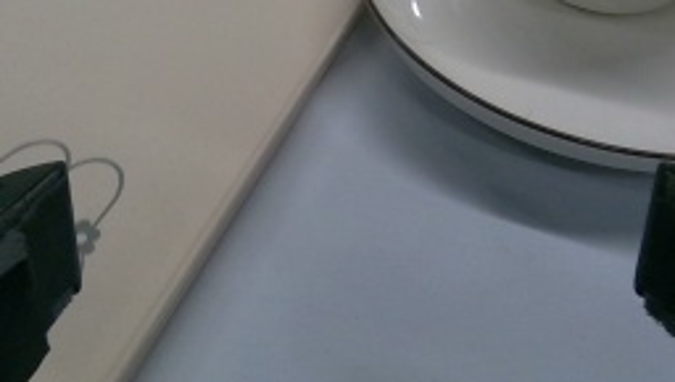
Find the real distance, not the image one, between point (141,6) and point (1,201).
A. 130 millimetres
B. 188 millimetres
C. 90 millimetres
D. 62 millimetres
B
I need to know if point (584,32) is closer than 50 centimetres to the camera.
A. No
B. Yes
B
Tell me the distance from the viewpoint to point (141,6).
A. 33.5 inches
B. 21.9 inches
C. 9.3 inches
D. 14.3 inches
C
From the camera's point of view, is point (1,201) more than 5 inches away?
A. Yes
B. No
B
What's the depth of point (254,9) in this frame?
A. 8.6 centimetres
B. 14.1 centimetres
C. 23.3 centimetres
C
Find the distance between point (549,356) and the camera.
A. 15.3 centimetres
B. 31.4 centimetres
A
